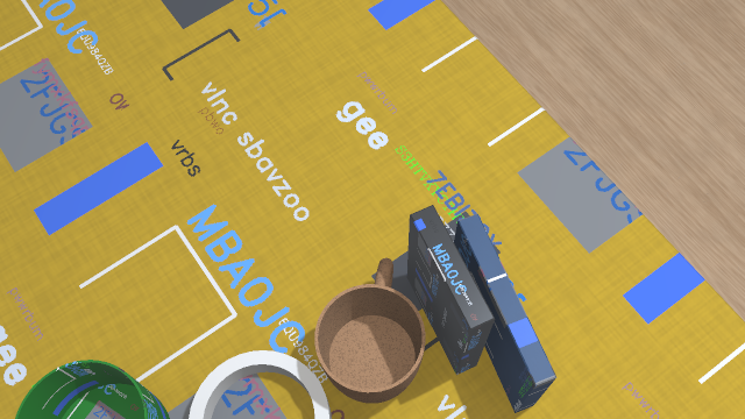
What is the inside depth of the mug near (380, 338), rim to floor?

5.4 cm

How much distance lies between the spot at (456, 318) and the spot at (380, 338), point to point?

10.5 cm

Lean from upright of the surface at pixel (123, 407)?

90°

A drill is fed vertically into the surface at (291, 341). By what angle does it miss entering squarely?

0°

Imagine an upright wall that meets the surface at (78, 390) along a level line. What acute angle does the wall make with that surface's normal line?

88°

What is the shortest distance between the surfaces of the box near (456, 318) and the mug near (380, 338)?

1.0 cm

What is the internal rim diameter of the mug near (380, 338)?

6.8 cm

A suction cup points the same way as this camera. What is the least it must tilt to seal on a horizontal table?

24°

